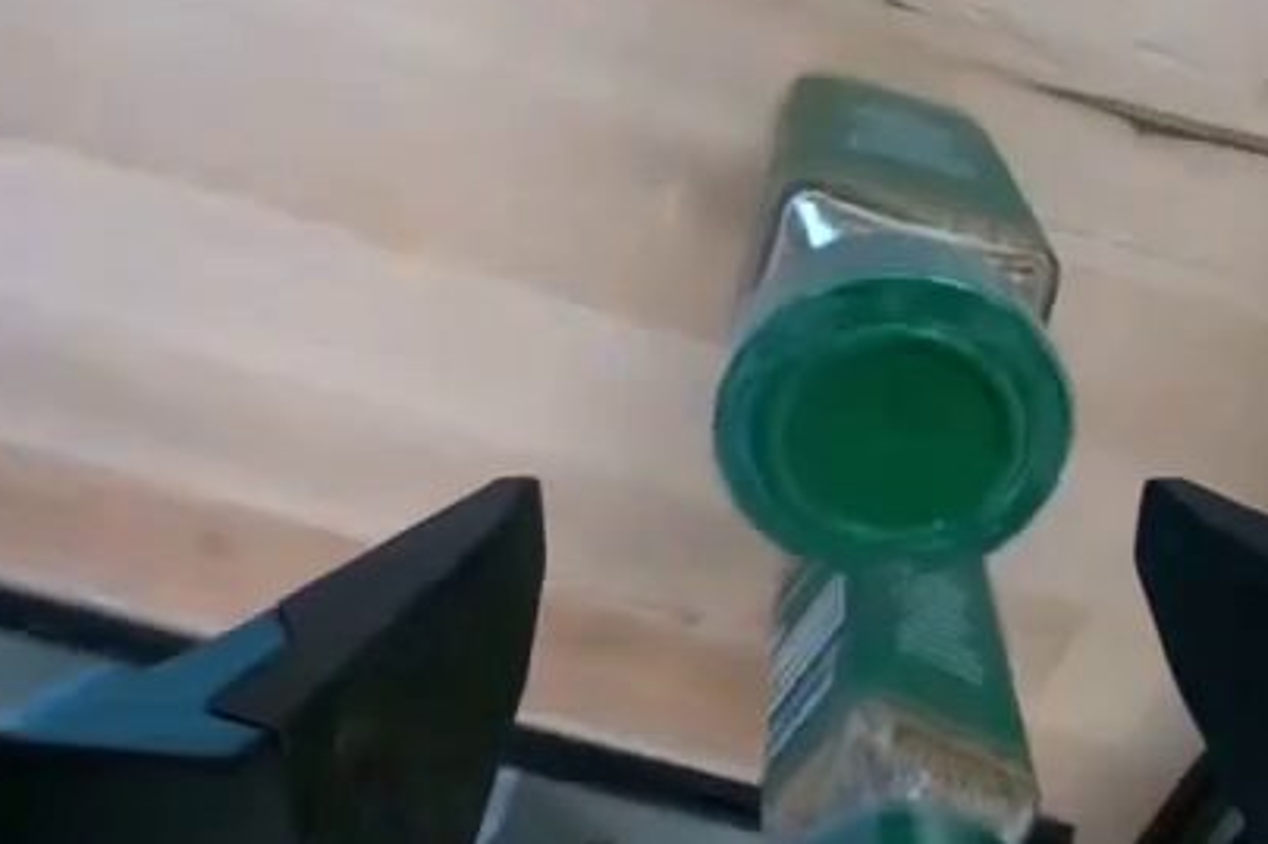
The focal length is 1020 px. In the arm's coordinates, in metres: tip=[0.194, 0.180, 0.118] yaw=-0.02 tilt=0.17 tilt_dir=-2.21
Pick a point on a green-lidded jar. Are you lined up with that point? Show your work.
Green-lidded jar: at (896, 434)
Going straight down, the gripper lands at: (852, 424)
Gap right in the picture ~ 0.005 m
Gap up in the picture ~ -0.002 m
Picture right, in the arm's axes = (cos(yaw), sin(yaw)) = (cos(-0.02), sin(-0.02)) = (1.000, -0.020)
Picture up, in the arm's axes = (-sin(yaw), cos(yaw)) = (0.020, 1.000)
Move = gap right * picture right + gap up * picture up = 0.005 * (1.000, -0.020) + (-0.002) * (0.020, 1.000) = (0.005, -0.002) m
Goal = tip + move = (0.194, 0.180) + (0.005, -0.002) = (0.199, 0.178) m
Length of the move = sqrt(0.005**2 + (-0.002)**2) = 0.005 m
Lined up (within 0.02 m)? 0.005 < 0.02, so yes
